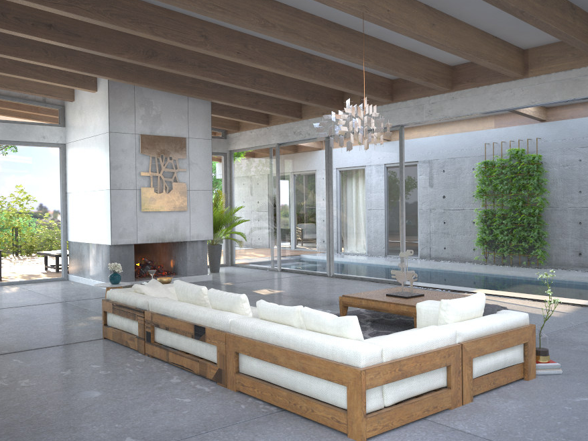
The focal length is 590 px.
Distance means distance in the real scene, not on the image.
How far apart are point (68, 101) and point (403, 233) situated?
6.71 metres

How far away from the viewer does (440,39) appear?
7.12m

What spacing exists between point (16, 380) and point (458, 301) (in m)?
3.52

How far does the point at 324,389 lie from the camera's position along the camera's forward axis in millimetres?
3675

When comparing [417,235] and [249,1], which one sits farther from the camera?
[417,235]

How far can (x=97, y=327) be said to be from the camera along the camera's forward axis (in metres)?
6.82

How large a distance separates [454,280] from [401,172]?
2570mm

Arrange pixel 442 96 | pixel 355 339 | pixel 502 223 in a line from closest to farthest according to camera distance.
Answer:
pixel 355 339 < pixel 442 96 < pixel 502 223

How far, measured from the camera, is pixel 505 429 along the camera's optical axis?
11.9 ft

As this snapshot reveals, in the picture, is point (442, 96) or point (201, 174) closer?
point (442, 96)

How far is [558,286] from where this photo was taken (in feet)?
34.1

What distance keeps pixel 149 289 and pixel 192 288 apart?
93cm

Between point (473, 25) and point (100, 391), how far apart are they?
613 cm

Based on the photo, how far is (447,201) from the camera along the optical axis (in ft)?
47.5

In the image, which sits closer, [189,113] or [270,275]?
[189,113]

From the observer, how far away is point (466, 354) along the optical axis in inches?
161

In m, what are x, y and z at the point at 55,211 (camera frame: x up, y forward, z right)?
(0.17, 11.49, -4.66)

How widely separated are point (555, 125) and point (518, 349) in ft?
30.1

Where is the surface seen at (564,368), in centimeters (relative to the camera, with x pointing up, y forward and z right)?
(-122, 495, 222)

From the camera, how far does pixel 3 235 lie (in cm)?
1087

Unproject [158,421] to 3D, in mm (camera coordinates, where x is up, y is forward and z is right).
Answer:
(-1283, 3790, -867)

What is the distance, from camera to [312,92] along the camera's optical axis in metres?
10.5

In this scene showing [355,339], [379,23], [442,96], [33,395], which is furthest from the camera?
[442,96]
